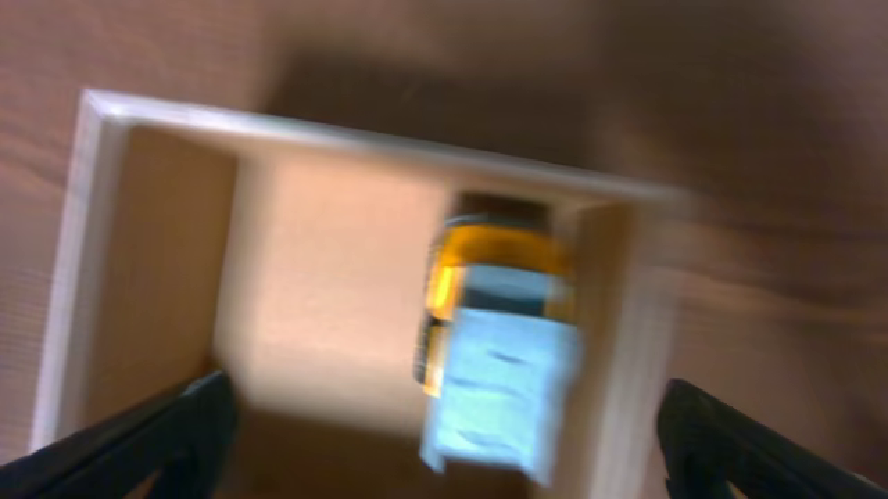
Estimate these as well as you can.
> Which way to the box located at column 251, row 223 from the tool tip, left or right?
left
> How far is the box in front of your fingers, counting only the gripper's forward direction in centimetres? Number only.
15.9
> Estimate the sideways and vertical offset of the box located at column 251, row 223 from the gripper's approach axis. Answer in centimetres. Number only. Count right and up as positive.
(-10.5, -2.0)
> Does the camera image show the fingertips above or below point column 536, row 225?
below
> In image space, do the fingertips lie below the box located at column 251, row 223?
yes
